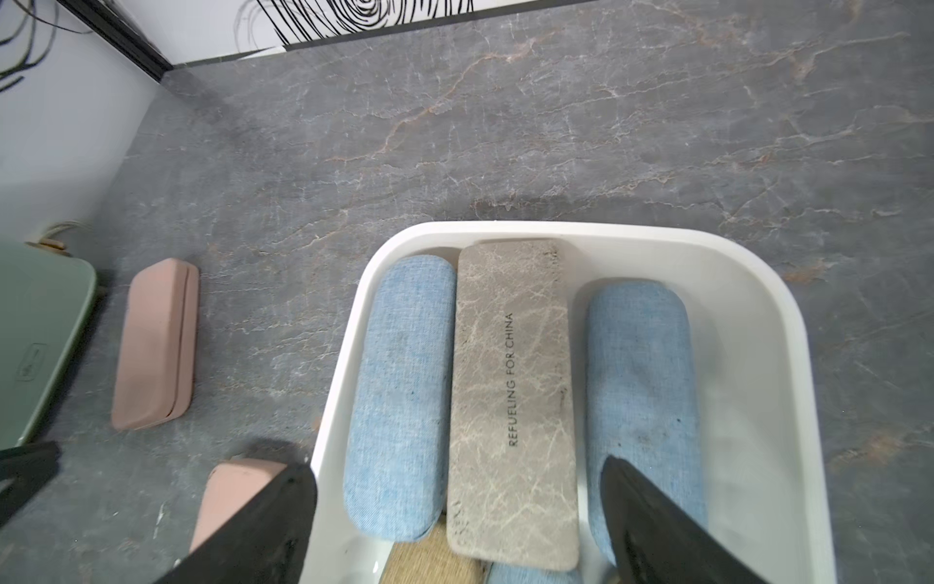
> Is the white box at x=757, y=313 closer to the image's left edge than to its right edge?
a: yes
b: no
b
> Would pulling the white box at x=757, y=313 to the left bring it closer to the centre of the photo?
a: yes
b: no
a
